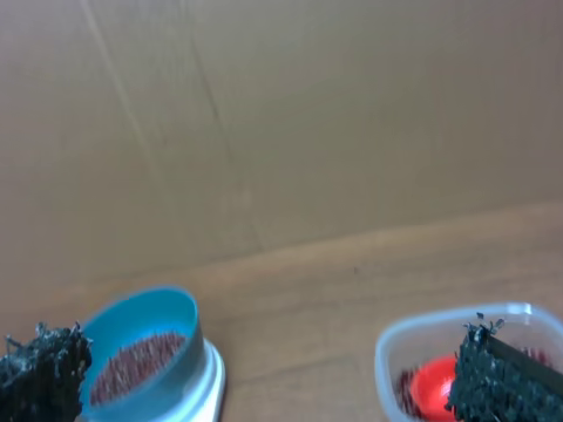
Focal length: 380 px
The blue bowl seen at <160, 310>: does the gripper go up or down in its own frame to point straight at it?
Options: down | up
down
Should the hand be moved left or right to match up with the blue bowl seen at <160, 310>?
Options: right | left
left
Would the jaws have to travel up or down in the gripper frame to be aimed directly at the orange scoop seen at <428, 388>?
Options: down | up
down
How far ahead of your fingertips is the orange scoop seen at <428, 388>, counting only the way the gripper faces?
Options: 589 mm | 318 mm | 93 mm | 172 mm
172 mm
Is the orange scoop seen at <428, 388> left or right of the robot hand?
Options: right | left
right
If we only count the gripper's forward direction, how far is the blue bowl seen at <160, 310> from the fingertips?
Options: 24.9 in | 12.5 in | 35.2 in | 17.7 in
12.5 in
